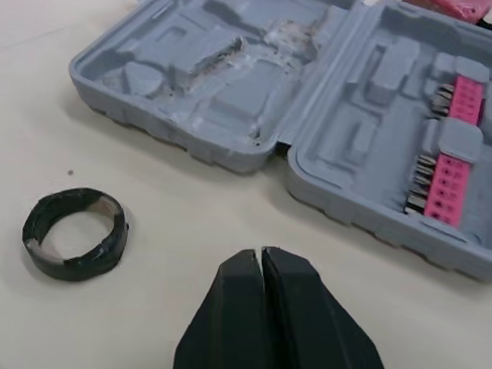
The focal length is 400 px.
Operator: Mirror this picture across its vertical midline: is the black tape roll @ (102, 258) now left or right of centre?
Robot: right
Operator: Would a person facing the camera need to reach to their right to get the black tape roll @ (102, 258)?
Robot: yes
